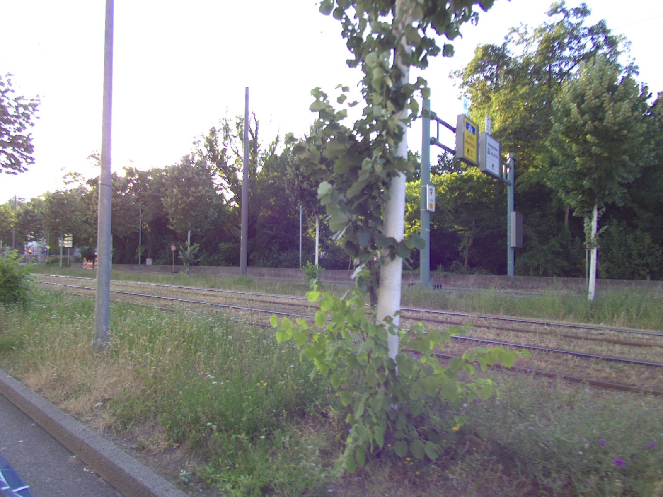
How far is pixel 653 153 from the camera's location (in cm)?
1153

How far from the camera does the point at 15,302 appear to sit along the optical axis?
30.0ft

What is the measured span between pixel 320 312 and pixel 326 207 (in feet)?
24.5

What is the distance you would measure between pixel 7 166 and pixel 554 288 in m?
13.3

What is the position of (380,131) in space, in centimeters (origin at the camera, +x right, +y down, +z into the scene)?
(33, -78, 287)

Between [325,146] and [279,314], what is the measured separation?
23.6 ft

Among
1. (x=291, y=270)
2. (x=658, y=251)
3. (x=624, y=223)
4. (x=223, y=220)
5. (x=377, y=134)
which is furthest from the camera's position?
(x=223, y=220)

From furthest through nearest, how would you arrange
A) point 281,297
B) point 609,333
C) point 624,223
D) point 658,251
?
1. point 624,223
2. point 658,251
3. point 281,297
4. point 609,333

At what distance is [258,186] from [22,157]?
2503 cm

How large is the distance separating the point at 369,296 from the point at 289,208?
2217cm

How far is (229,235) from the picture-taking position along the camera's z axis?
42167 mm

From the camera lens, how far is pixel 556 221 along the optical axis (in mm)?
24440

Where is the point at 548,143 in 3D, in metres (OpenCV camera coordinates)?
(6.13, -2.88, 11.98)

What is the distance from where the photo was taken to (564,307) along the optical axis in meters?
10.1

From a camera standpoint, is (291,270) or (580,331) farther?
(291,270)

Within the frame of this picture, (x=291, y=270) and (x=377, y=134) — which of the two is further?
(x=291, y=270)

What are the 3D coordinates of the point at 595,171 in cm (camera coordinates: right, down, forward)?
(725, -207, 1168)

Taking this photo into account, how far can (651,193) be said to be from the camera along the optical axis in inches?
896

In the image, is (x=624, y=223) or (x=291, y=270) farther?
(x=291, y=270)

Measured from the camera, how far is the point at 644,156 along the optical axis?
1146 centimetres

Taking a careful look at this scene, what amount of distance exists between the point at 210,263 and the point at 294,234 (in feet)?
36.5

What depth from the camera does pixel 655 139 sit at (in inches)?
427

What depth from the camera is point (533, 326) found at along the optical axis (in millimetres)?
8742
